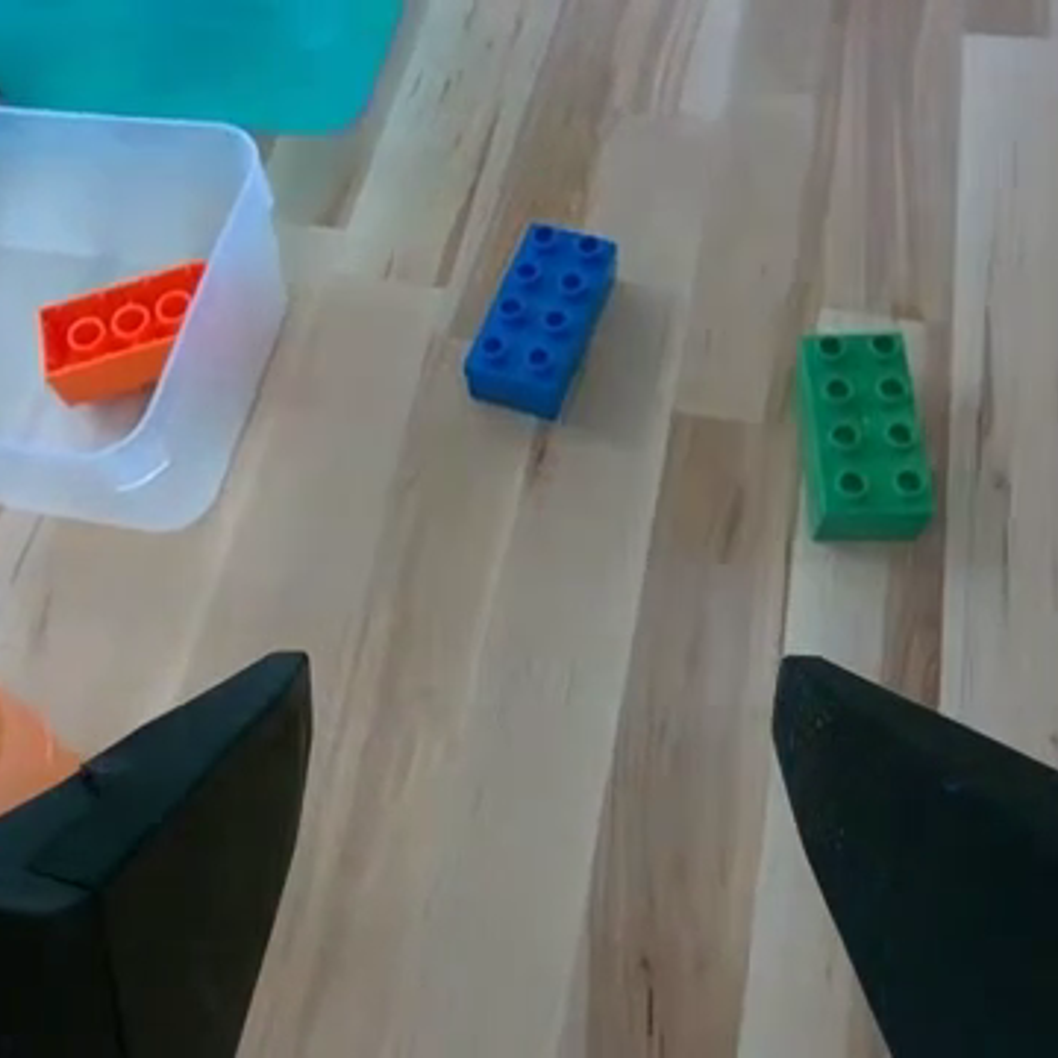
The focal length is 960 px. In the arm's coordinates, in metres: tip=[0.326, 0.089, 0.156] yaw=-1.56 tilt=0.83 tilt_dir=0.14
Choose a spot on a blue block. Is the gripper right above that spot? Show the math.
Blue block: at (556, 283)
Where the gripper would land: (595, 885)
Error right in the picture ≈ -0.003 m
Error up in the picture ≈ 0.186 m
Picture right, in the arm's axes = (cos(yaw), sin(yaw)) = (cos(-1.56), sin(-1.56)) = (0.011, -1.000)
Picture up, in the arm's axes = (-sin(yaw), cos(yaw)) = (1.000, 0.011)
Move = error right * picture right + error up * picture up = -0.003 * (0.011, -1.000) + 0.186 * (1.000, 0.011) = (0.186, 0.005) m
New position = tip + move = (0.326, 0.089) + (0.186, 0.005) = (0.512, 0.094) m
Distance to move = sqrt(0.186^2 + 0.005^2) = 0.186 m
Lined up (within 0.02 m)? 0.186 >= 0.02, so no
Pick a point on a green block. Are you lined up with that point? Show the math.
Green block: at (862, 439)
Where the gripper would land: (595, 885)
Error right in the picture ≈ 0.085 m
Error up in the picture ≈ 0.121 m
Picture right, in the arm's axes = (cos(yaw), sin(yaw)) = (cos(-1.56), sin(-1.56)) = (0.011, -1.000)
Picture up, in the arm's axes = (-sin(yaw), cos(yaw)) = (1.000, 0.011)
Move = error right * picture right + error up * picture up = 0.085 * (0.011, -1.000) + 0.121 * (1.000, 0.011) = (0.122, -0.084) m
New position = tip + move = (0.326, 0.089) + (0.122, -0.084) = (0.448, 0.005) m
Distance to move = sqrt(0.122^2 + (-0.084)^2) = 0.148 m
Lined up (within 0.02 m)? 0.148 >= 0.02, so no
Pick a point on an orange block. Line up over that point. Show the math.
Orange block: at (110, 327)
Where the gripper would land: (595, 885)
Error right in the picture ≈ -0.160 m
Error up in the picture ≈ 0.185 m
Picture right, in the arm's axes = (cos(yaw), sin(yaw)) = (cos(-1.56), sin(-1.56)) = (0.011, -1.000)
Picture up, in the arm's axes = (-sin(yaw), cos(yaw)) = (1.000, 0.011)
Move = error right * picture right + error up * picture up = -0.160 * (0.011, -1.000) + 0.185 * (1.000, 0.011) = (0.183, 0.162) m
New position = tip + move = (0.326, 0.089) + (0.183, 0.162) = (0.509, 0.251) m
Distance to move = sqrt(0.183^2 + 0.162^2) = 0.244 m
Lined up already (within 0.02 m)? 0.244 >= 0.02, so no
